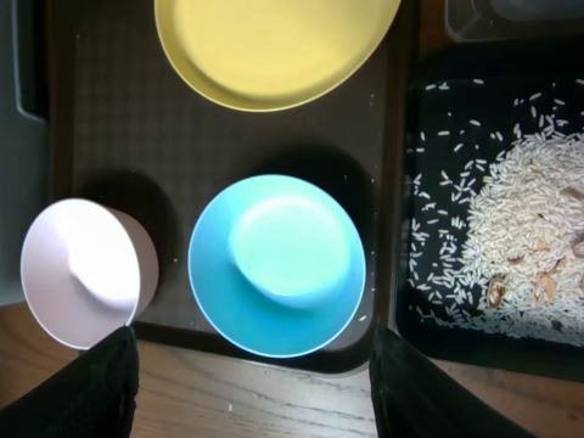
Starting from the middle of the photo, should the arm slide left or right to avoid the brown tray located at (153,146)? right
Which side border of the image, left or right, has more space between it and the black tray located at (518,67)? left
